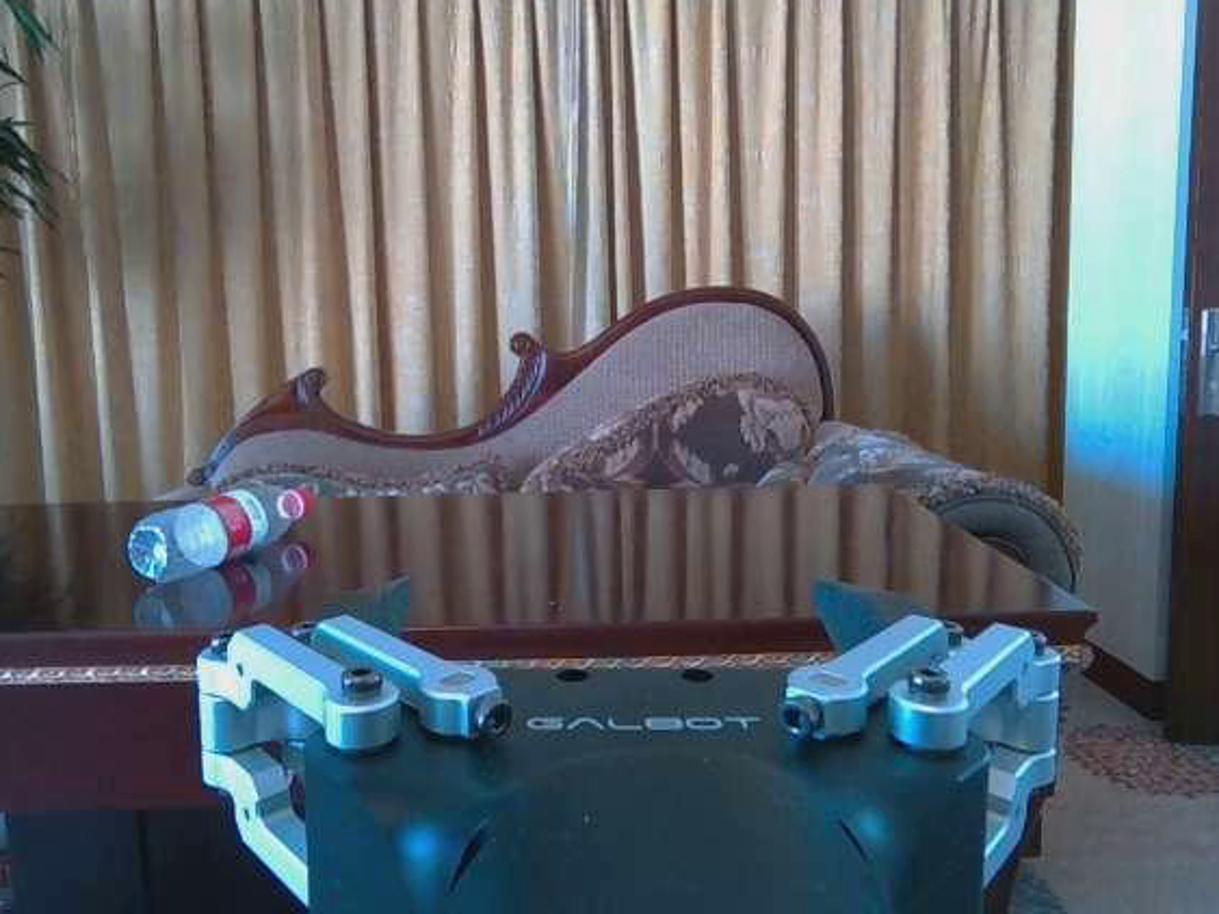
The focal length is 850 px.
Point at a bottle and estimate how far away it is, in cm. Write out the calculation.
Position in the image: (195, 536)
Edges: (211, 498), (229, 557)
Size in pixels = √((229 - 211)² + (557 - 498)²) = 62 px
Physical size ≈ 5.8 cm
Distance = focal length × physical size / size in pixels = 850 × 5.8 / 62 = 79.5 cm
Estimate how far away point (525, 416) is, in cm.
226.1
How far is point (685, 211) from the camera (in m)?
2.780
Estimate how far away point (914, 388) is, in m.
2.816
